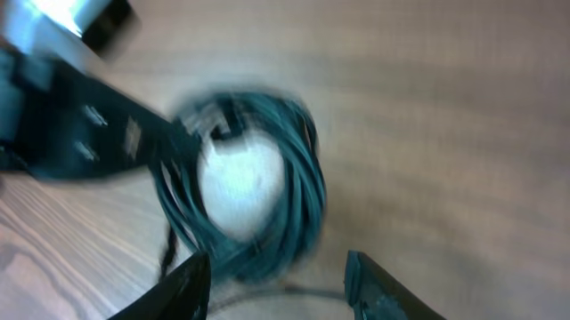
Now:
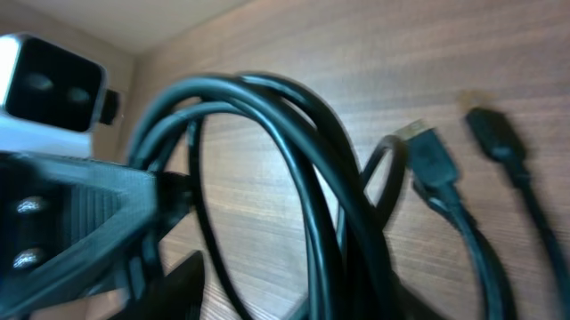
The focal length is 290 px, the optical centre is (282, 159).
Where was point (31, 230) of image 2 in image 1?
moved
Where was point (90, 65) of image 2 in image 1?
moved
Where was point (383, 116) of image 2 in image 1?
[311, 90]
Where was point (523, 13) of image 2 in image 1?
[426, 41]
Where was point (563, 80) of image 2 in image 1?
[437, 92]
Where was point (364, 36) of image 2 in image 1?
[314, 24]
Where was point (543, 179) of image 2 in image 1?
[410, 157]
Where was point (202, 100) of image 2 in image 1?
on the gripper
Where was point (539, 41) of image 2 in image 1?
[430, 62]
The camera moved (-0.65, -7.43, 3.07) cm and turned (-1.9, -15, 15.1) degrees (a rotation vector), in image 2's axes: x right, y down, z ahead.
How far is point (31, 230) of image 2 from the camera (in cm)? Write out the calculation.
In image 1: it moved, so can't triangulate
Depth: about 11.4 cm
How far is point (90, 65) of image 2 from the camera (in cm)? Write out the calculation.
In image 1: it moved, so can't triangulate
Depth: about 16.5 cm
